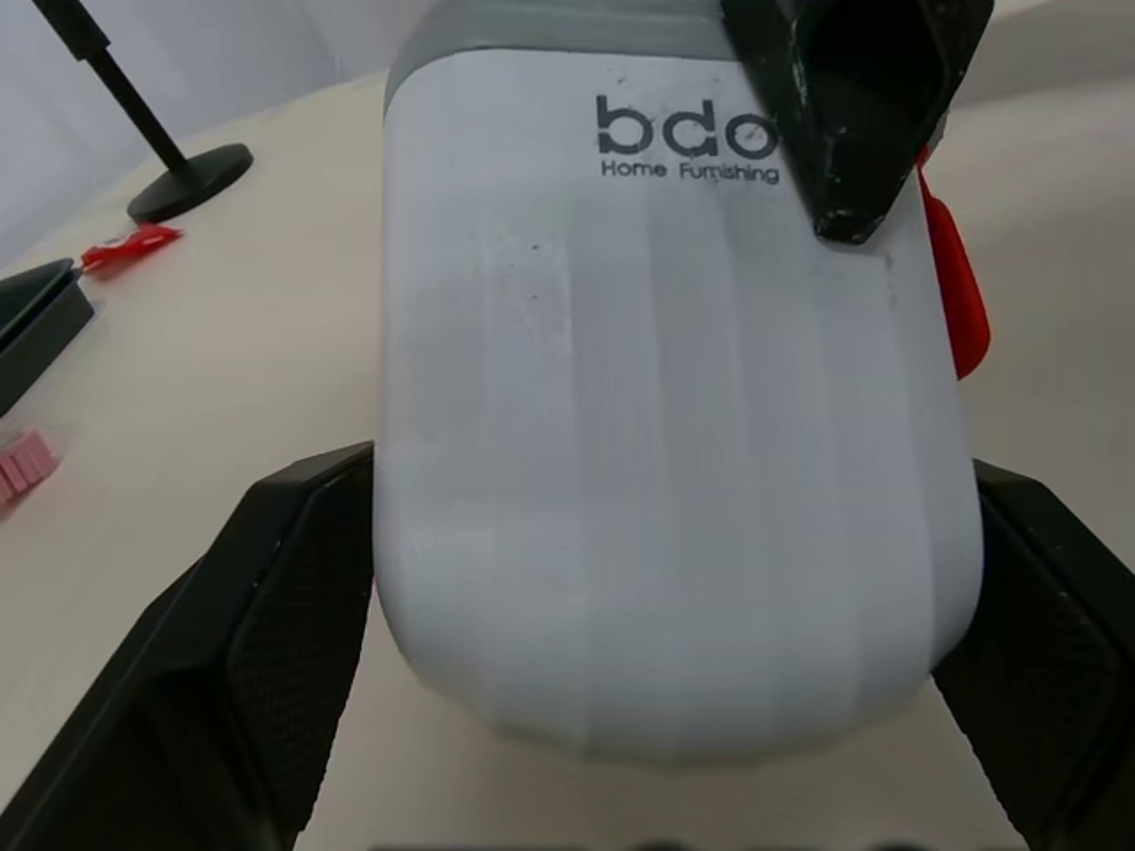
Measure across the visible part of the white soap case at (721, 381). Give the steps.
Actual size: about 5.9 cm
Opposite edges: (383, 381), (956, 381)
Size in the image = 956 - 383 = 573 px
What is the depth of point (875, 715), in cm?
6.6
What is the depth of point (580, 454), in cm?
6.5
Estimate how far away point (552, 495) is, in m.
0.064
